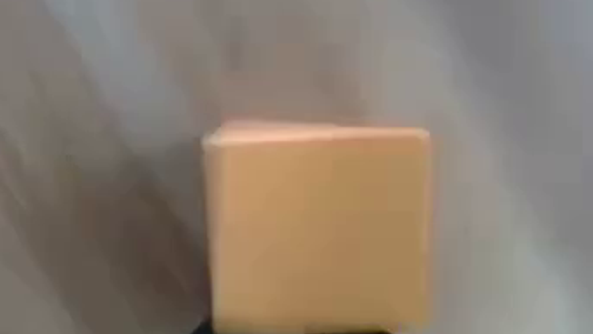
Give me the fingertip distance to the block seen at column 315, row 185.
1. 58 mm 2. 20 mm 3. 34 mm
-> 3
